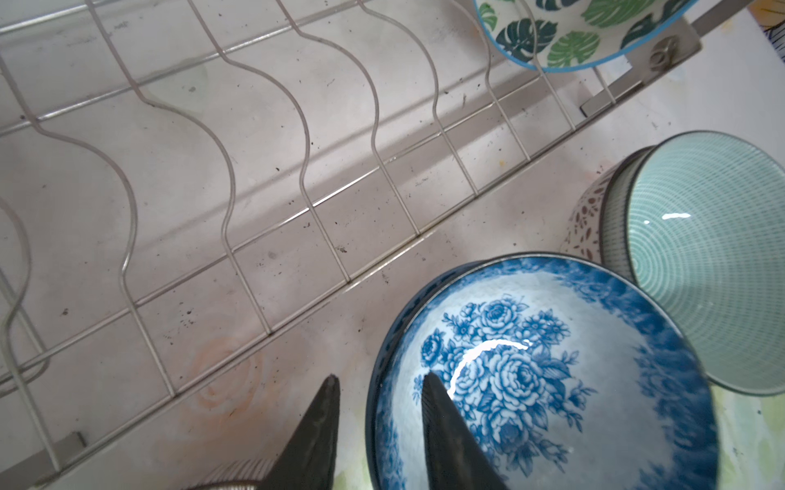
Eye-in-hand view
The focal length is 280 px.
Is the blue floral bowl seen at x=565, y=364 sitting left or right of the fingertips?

right

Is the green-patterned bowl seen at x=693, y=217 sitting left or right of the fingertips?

right

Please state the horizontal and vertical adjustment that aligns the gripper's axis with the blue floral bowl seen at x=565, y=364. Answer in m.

0.089 m to the right, 0.023 m down

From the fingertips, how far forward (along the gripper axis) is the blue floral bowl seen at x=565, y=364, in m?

0.030 m

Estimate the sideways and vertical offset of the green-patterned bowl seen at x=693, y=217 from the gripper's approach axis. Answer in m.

0.186 m to the right, 0.024 m up

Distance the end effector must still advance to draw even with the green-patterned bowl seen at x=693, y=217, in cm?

8.6 cm

